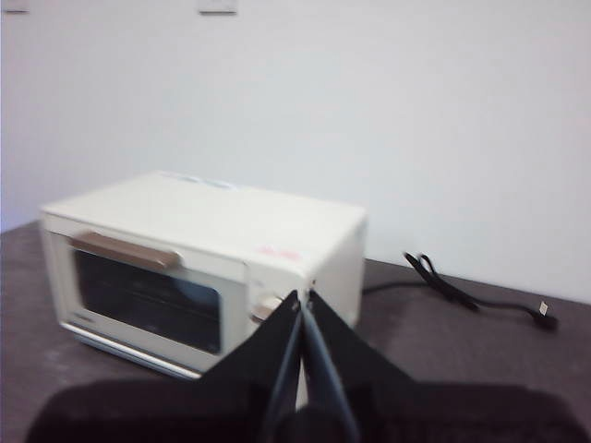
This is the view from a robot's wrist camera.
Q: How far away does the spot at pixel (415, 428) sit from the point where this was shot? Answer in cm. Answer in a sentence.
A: Seen from the camera, the spot at pixel (415, 428) lies at a depth of 5.3 centimeters.
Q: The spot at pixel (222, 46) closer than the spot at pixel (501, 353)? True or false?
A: false
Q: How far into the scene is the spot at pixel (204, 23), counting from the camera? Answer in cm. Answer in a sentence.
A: The z-distance from the camera to the spot at pixel (204, 23) is 79.3 centimeters.
